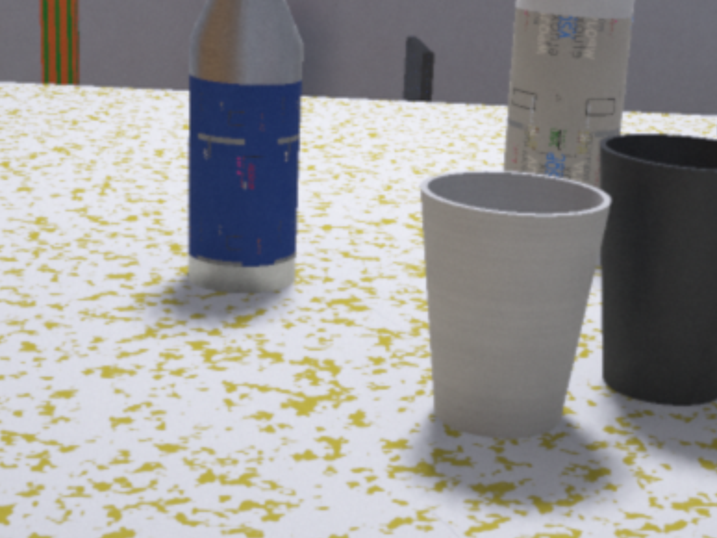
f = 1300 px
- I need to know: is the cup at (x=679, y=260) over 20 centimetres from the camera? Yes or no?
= Yes.
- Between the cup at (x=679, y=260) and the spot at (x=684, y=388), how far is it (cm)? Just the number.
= 6.4
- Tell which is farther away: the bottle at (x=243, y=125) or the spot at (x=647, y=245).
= bottle at (x=243, y=125)
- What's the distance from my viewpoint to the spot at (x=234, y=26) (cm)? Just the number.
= 68.6
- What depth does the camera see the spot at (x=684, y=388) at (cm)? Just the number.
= 58.5
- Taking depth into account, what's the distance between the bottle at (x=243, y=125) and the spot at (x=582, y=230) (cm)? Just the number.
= 24.0
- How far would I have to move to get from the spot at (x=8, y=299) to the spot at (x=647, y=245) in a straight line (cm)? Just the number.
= 33.3
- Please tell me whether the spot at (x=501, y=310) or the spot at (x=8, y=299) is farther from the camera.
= spot at (x=8, y=299)
